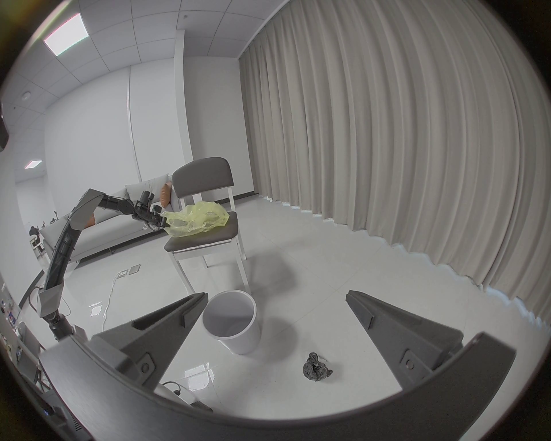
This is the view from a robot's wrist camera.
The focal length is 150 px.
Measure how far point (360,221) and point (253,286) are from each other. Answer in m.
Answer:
1.13 meters.
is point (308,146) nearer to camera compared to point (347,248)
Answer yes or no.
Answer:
No.
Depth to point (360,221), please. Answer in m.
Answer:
1.33 meters.
